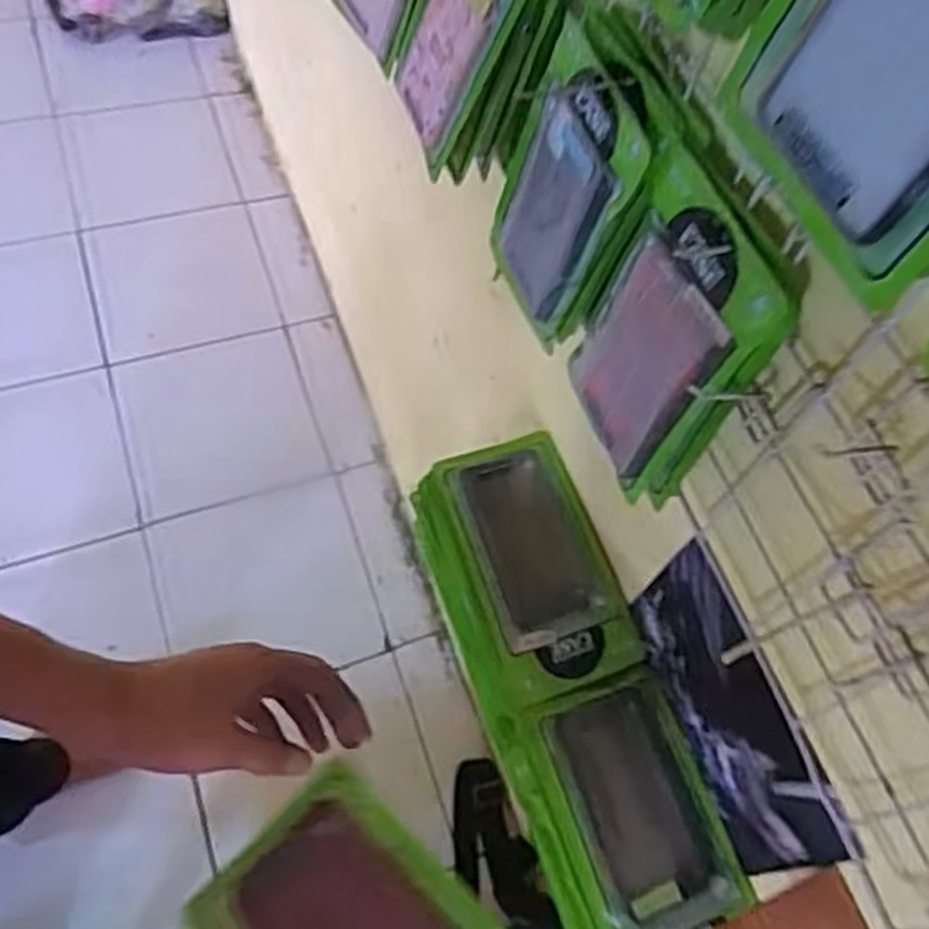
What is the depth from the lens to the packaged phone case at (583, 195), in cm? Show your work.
Edge pixels: (627, 39), (523, 316)
Real span across the line of sight ≈ 19.1 cm
Apparent span = √((627 - 523)² + (316 - 39)²) = 296 px
Focal length ≈ 900 px
Distance from the camera = focal length × real span / apparent span = 900 × 19.1 / 296 = 58.1 cm
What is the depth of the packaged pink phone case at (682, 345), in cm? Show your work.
Edge pixels: (745, 218), (619, 487)
Real span across the line of sight ≈ 17.1 cm
Apparent span = √((745 - 619)² + (487 - 218)²) = 297 px
Distance from the camera = focal length × real span / apparent span = 900 × 17.1 / 297 = 51.8 cm
